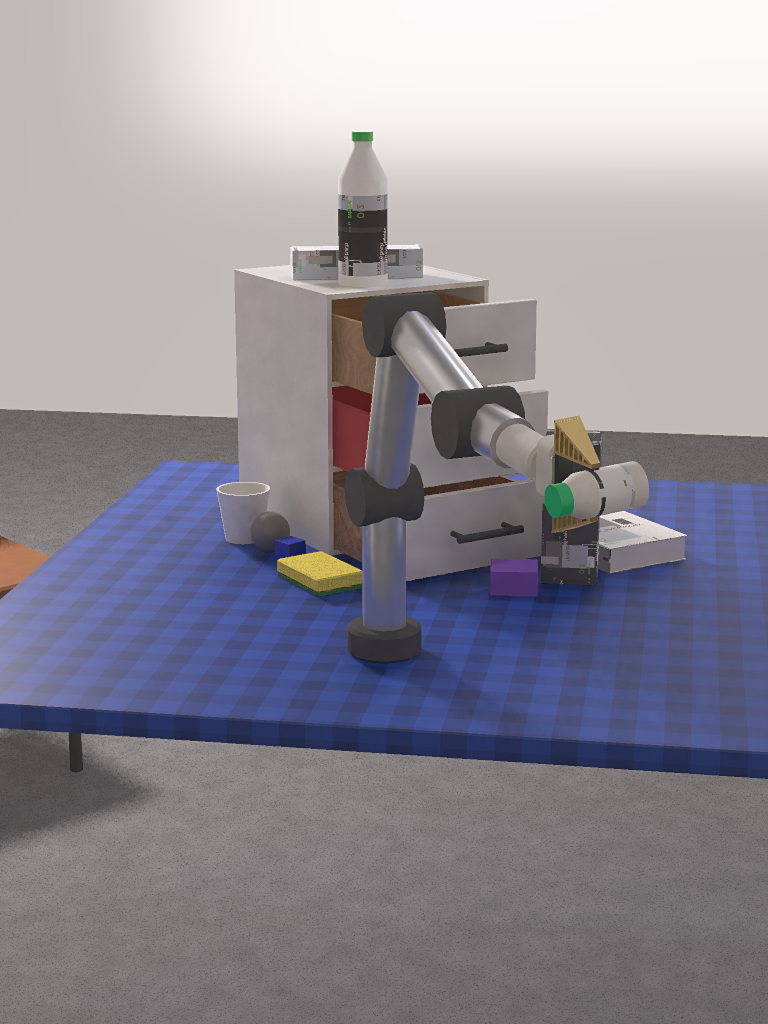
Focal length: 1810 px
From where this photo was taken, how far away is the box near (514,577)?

approx. 2.37 metres

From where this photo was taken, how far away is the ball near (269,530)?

approx. 2.55 metres

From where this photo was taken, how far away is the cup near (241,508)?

approx. 2.59 metres

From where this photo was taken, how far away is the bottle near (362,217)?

approx. 2.50 metres

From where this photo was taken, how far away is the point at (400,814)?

approx. 3.76 metres

